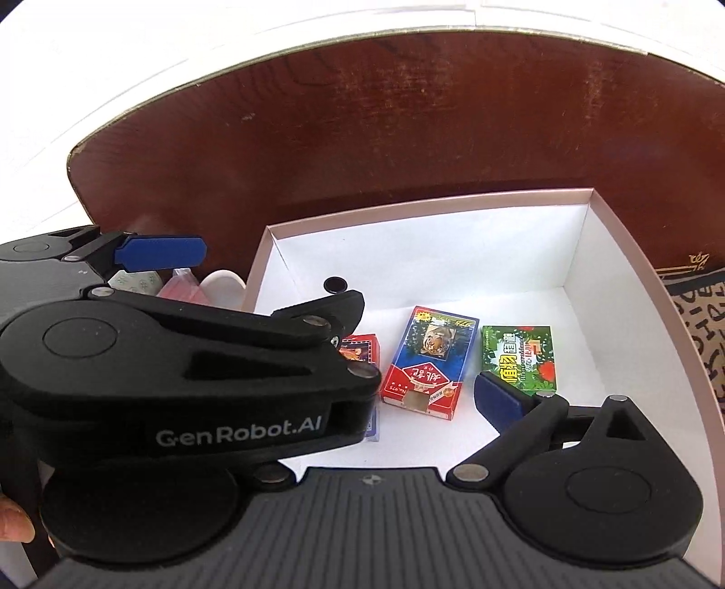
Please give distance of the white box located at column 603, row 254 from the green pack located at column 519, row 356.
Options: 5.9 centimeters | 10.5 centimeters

10.5 centimeters

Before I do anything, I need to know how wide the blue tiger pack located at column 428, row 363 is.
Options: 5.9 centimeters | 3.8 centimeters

5.9 centimeters

